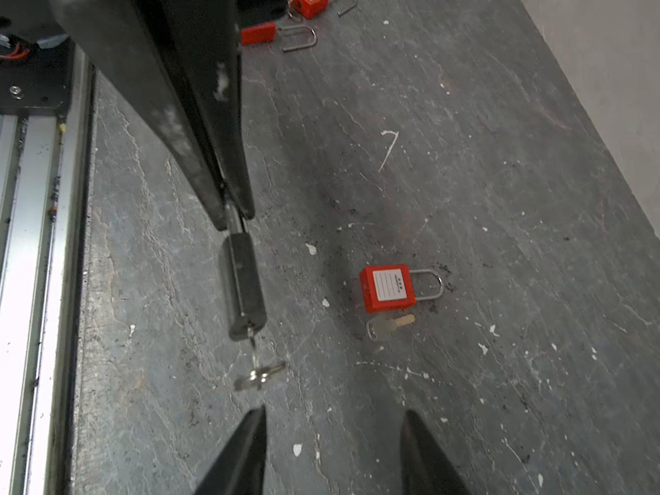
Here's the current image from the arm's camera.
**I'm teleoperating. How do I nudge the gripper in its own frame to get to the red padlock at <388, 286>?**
5.4 centimeters right, 10.7 centimeters down and 20.7 centimeters forward.

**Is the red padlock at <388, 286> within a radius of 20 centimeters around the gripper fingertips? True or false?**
False.

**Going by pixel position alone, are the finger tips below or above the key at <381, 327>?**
Below.

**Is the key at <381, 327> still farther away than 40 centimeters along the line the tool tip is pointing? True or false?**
False.

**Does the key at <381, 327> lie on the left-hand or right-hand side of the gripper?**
right

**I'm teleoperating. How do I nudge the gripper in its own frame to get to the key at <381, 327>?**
4.7 centimeters right, 14.0 centimeters down and 19.2 centimeters forward.

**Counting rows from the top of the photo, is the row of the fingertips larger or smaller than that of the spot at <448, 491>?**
Smaller.

